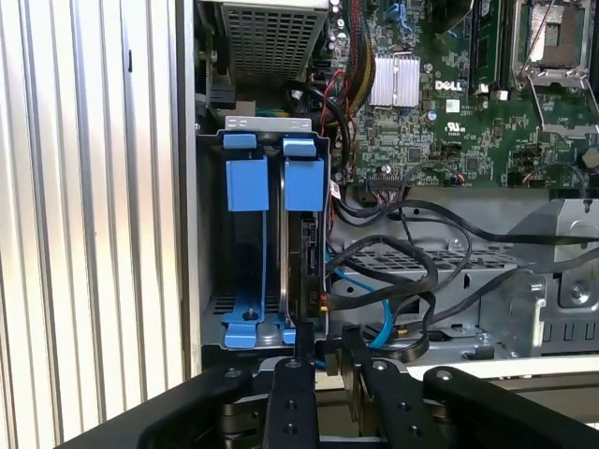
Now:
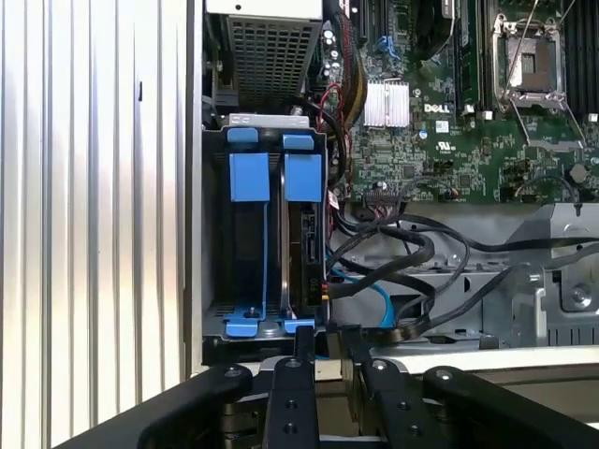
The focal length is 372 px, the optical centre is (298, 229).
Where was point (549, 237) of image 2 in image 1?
[555, 234]
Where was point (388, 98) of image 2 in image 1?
[397, 75]
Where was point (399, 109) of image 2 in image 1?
[408, 87]
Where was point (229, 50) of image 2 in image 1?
[225, 35]
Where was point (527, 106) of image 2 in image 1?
[545, 84]
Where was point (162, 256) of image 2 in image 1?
[159, 239]
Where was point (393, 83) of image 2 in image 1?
[403, 58]
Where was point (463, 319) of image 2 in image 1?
[460, 314]
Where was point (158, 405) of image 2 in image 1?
on the gripper
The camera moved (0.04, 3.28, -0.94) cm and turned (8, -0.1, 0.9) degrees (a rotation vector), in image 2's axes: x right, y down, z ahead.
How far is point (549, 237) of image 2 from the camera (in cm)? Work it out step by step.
Same point in image 1: (555, 234)
Lens distortion: small
Without the rotation = (555, 234) rotated by (-8, 0.1, -0.9) degrees = (559, 282)
Disparity in y = 282 - 237 = 45 px
Pixels from centre = 282 - 229 = 53 px
Depth = (focal length * move down - pixels from centre * move ahead) / disparity = (372 * 3.28 - 53 * (-0.94)) / 45 = (1220.16 - (-49.82)) / 45 = 1269.98 / 45 = 28.2 cm
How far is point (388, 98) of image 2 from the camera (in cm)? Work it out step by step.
Same point in image 1: (397, 75)
Lens distortion: small
Without the rotation = (397, 75) rotated by (-8, 0.1, -0.9) degrees = (391, 131)
Disparity in y = 131 - 98 = 33 px
Pixels from centre = 131 - 229 = -98 px
Depth = (focal length * move down - pixels from centre * move ahead) / disparity = (372 * 3.28 - (-98) * (-0.94)) / 33 = (1220.16 - 92.12) / 33 = 1128.04 / 33 = 34.2 cm
